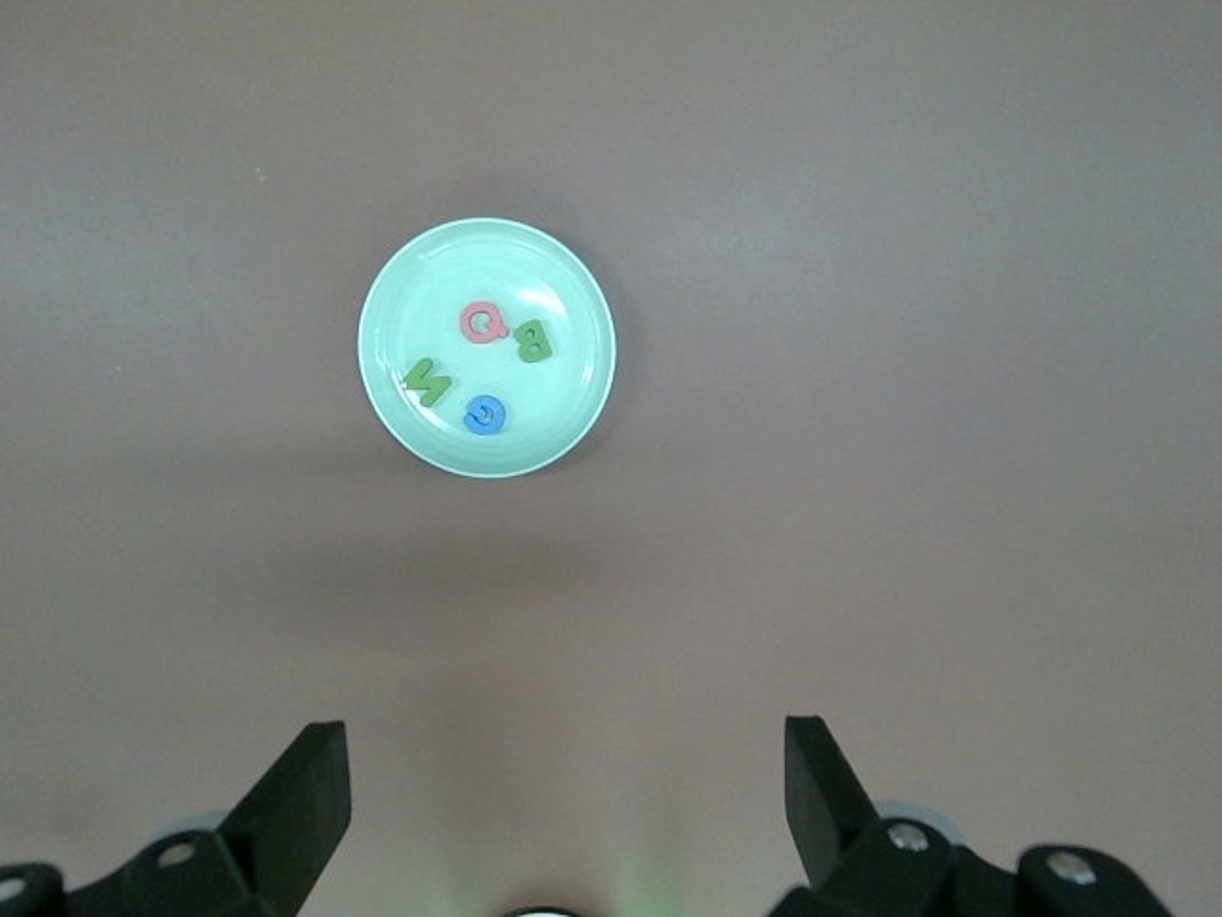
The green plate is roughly 19.8 cm across.
